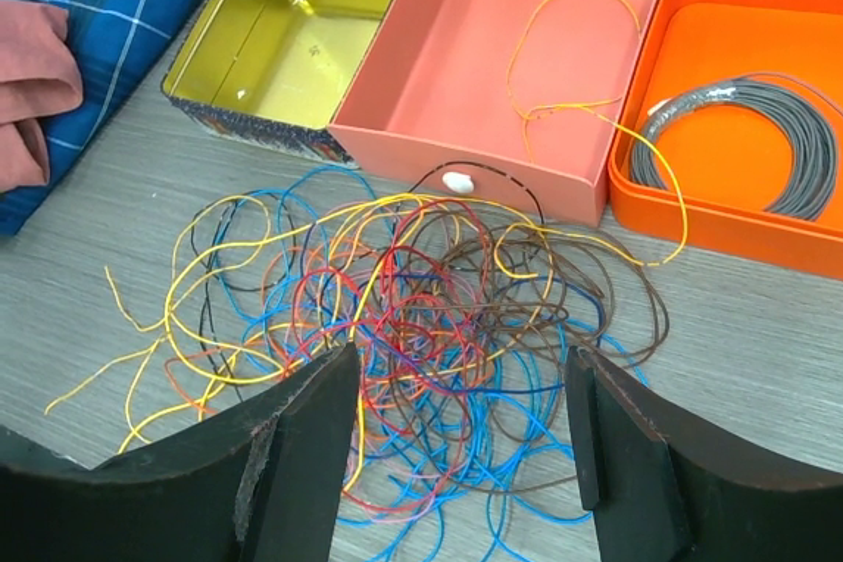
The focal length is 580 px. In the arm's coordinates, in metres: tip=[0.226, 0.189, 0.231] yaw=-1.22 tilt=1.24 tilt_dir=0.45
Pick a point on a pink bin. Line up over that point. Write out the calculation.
Pink bin: pixel (427, 105)
Where the gripper would land: (565, 445)
Offset right in the image ≈ -0.093 m
Offset up in the image ≈ 0.255 m
Image right, in the arm's axes = (cos(yaw), sin(yaw)) = (cos(-1.22), sin(-1.22)) = (0.344, -0.939)
Image up, in the arm's axes = (-sin(yaw), cos(yaw)) = (0.939, 0.344)
Move = offset right × image right + offset up × image up = -0.093 × (0.344, -0.939) + 0.255 × (0.939, 0.344) = (0.207, 0.175) m
Goal = tip + move = (0.226, 0.189) + (0.207, 0.175) = (0.433, 0.364) m
Distance to move = √(0.207² + 0.175²) = 0.271 m
Lined up before the move (within 0.02 m)? 0.271 ≥ 0.02, so no
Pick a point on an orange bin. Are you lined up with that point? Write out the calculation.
Orange bin: pixel (842, 16)
Where the gripper would land: (565, 445)
Offset right in the image ≈ 0.196 m
Offset up in the image ≈ 0.272 m
Image right, in the arm's axes = (cos(yaw), sin(yaw)) = (cos(-1.22), sin(-1.22)) = (0.344, -0.939)
Image up, in the arm's axes = (-sin(yaw), cos(yaw)) = (0.939, 0.344)
Move = offset right × image right + offset up × image up = 0.196 × (0.344, -0.939) + 0.272 × (0.939, 0.344) = (0.323, -0.090) m
Goal = tip + move = (0.226, 0.189) + (0.323, -0.090) = (0.549, 0.099) m
Distance to move = √(0.323² + (-0.090)²) = 0.335 m
Lined up (within 0.02 m)? 0.335 ≥ 0.02, so no
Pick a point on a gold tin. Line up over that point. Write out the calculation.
Gold tin: pixel (267, 63)
Where the gripper would land: (565, 445)
Offset right in the image ≈ -0.242 m
Offset up in the image ≈ 0.326 m
Image right, in the arm's axes = (cos(yaw), sin(yaw)) = (cos(-1.22), sin(-1.22)) = (0.344, -0.939)
Image up, in the arm's axes = (-sin(yaw), cos(yaw)) = (0.939, 0.344)
Move = offset right × image right + offset up × image up = -0.242 × (0.344, -0.939) + 0.326 × (0.939, 0.344) = (0.223, 0.339) m
Goal = tip + move = (0.226, 0.189) + (0.223, 0.339) = (0.449, 0.528) m
Distance to move = √(0.223² + 0.339²) = 0.406 m
Lined up before the move (within 0.02 m)? 0.406 ≥ 0.02, so no
